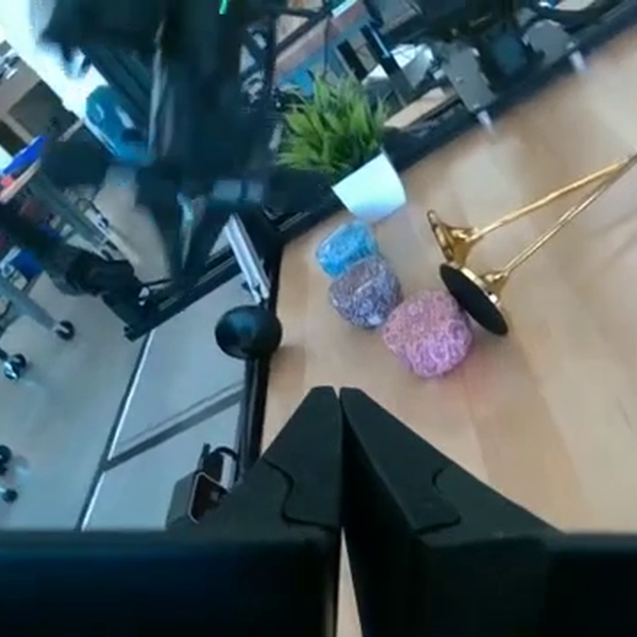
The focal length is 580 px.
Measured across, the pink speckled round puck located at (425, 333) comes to 2.4 inches.
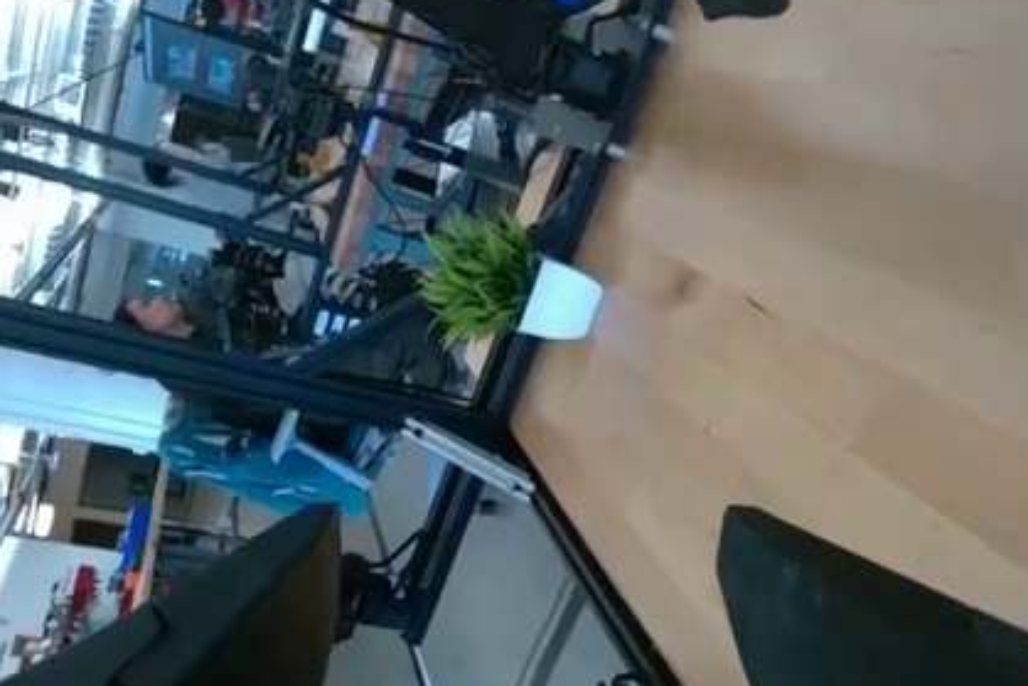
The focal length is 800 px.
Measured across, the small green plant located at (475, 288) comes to 3.7 inches.
